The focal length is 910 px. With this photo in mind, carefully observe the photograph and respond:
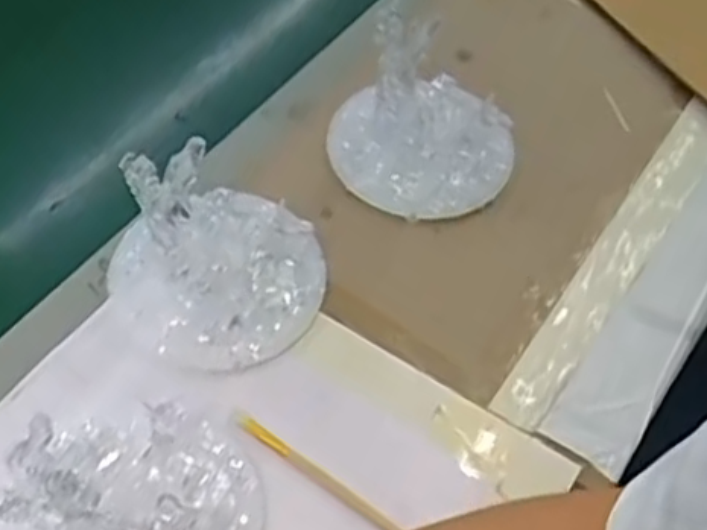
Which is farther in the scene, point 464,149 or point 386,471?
point 464,149

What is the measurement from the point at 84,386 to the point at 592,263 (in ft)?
1.08

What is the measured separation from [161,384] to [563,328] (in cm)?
24.6

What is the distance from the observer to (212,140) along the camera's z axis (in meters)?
0.69

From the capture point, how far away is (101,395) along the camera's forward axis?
0.54 meters

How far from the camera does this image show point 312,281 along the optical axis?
575 millimetres

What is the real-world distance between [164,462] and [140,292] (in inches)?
4.87

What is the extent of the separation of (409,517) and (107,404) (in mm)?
183

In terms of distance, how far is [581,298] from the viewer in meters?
0.59

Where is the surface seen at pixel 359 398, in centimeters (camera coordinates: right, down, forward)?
(0.4, 7.8, 53.4)

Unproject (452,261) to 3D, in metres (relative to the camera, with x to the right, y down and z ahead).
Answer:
(0.065, -0.002, 0.603)

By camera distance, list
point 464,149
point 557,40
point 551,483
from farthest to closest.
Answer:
point 557,40 > point 464,149 > point 551,483

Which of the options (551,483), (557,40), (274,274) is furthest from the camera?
(557,40)

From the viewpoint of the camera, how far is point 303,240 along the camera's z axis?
1.878 feet

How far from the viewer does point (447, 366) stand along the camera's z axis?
1.812 ft

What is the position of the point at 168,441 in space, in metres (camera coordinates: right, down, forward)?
(-0.096, 0.092, 0.481)

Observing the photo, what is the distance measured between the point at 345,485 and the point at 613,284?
0.743 feet

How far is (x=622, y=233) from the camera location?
61.5 centimetres

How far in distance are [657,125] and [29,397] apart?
0.49 metres

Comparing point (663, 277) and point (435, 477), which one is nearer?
point (435, 477)

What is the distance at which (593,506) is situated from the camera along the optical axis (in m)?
0.40

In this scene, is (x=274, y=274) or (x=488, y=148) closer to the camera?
(x=274, y=274)

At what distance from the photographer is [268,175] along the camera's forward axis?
651mm
